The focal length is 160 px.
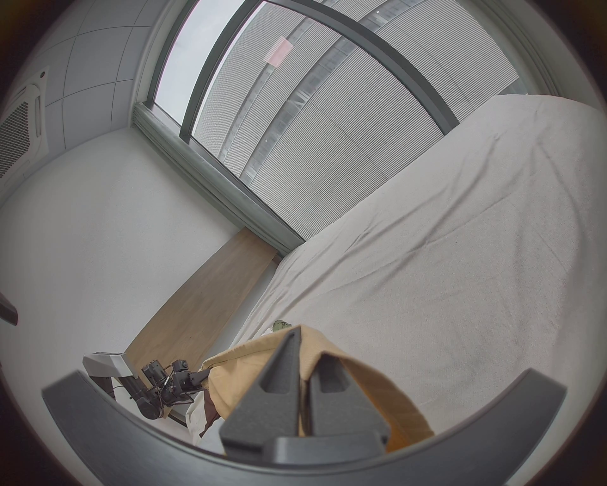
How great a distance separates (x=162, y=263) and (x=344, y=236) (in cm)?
120.4

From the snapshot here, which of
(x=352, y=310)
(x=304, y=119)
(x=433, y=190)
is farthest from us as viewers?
(x=304, y=119)

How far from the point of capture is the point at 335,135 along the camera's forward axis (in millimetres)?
931

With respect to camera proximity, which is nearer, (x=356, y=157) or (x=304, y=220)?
(x=356, y=157)

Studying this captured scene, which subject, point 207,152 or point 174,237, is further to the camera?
point 207,152

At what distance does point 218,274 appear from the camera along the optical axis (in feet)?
3.611

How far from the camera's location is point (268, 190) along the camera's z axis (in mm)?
1325

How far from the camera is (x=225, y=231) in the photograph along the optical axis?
1.403 metres

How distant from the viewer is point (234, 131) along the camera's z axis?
1115 mm

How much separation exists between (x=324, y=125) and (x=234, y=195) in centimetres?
86.6

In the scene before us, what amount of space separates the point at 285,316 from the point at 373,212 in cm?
59.7

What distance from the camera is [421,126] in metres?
0.716

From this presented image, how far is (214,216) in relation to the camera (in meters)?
1.408

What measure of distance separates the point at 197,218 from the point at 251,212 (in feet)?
1.649

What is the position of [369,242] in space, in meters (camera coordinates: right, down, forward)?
(0.233, -0.004, 0.550)

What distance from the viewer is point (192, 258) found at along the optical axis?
43.03 inches

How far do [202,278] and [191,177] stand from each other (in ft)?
3.106

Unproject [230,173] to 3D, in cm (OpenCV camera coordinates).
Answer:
(-66.2, -64.1, 135.7)

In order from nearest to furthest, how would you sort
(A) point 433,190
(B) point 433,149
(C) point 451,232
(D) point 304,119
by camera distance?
(C) point 451,232 < (A) point 433,190 < (B) point 433,149 < (D) point 304,119

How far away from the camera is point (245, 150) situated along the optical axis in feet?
3.906

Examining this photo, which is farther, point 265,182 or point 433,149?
point 265,182

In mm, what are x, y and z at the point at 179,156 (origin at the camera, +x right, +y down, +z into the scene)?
(-1116, -792, 1155)

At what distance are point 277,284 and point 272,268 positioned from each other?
0.459m
